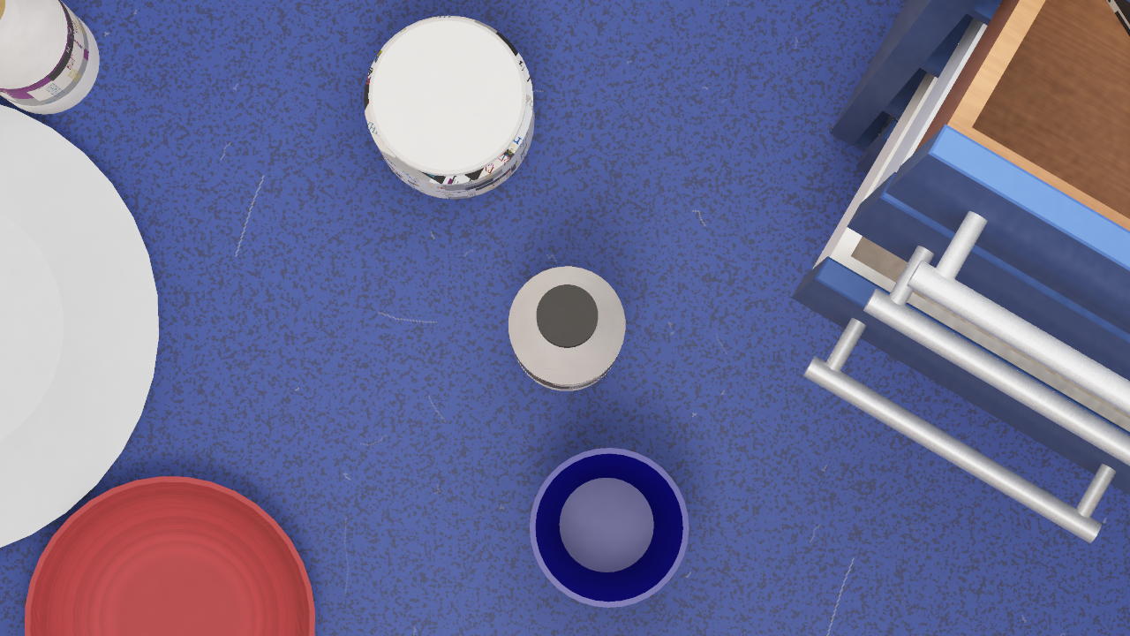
How much distance separates the camera from the cup at (x=609, y=527)? Tell me briefly. Answer: The cup at (x=609, y=527) sits about 176 cm away.
Find the distance between the bottle at (x=567, y=328) and the camera. Tell me briefly. Answer: Maybe 154 cm.
Can you measure the jar at (x=450, y=107) to the cup at (x=609, y=527)? Tell me briefly. Answer: Straight line: 26 cm.
does the surface at (x=18, y=450) exceed 120 cm in distance from the camera
(yes/no) Answer: yes
